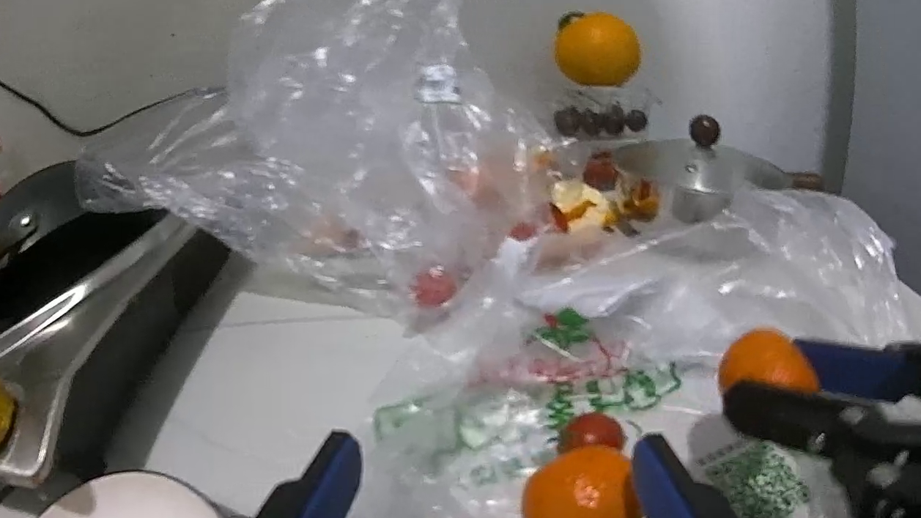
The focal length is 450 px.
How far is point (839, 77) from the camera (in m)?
0.575
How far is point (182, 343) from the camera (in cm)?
29.7
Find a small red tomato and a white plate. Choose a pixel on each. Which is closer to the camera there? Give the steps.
Small red tomato: at (590, 428), depth ≈ 18.0 cm
White plate: at (159, 511), depth ≈ 14.7 cm
Depths: 14.7 < 18.0
Closer: white plate
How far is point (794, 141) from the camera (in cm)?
64.2
